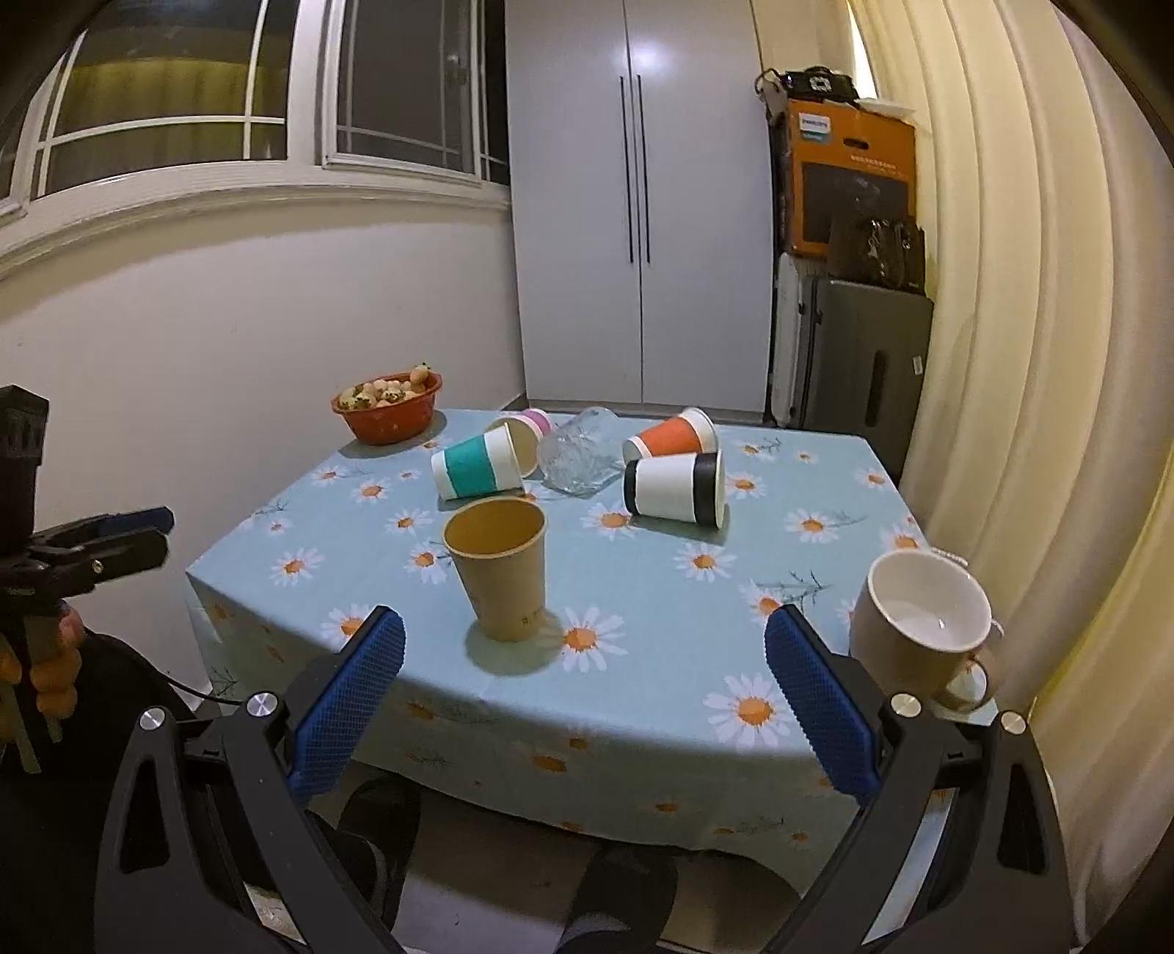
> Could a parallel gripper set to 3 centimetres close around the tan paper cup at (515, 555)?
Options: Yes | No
No
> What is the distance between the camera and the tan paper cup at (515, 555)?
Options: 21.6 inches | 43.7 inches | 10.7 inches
10.7 inches
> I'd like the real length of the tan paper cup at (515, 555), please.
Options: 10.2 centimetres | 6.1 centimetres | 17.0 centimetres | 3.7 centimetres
10.2 centimetres
